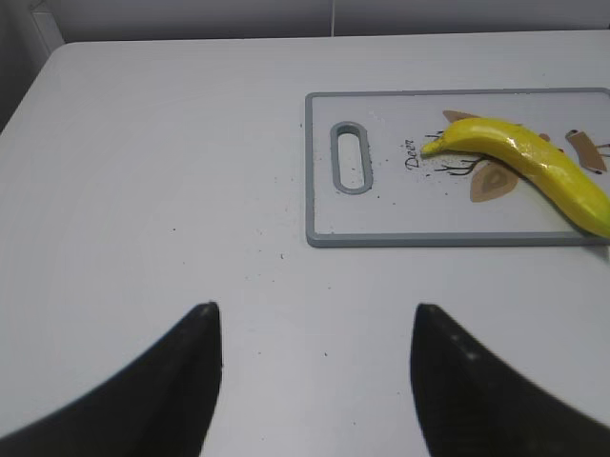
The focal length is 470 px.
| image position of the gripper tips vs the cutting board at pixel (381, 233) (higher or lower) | lower |
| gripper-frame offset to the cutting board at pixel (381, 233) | 6 cm to the right; 9 cm down; 29 cm forward |
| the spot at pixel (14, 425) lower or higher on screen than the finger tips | lower |
